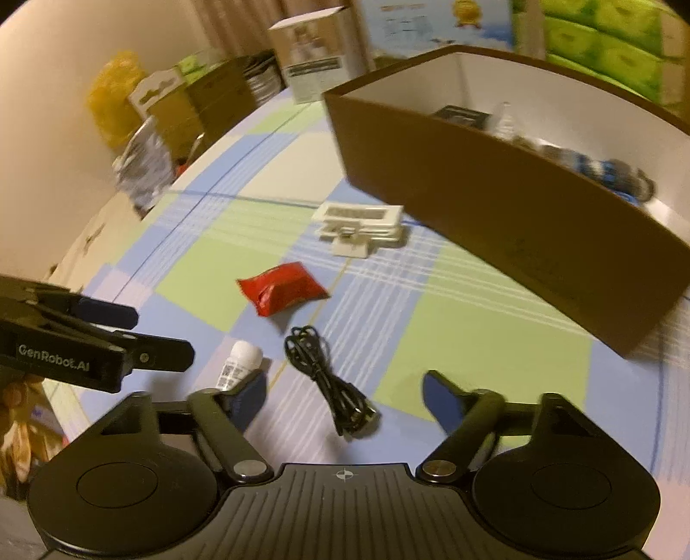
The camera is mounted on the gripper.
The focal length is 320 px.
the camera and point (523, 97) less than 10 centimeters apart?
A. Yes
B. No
B
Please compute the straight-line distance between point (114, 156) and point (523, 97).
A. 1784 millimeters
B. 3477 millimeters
A
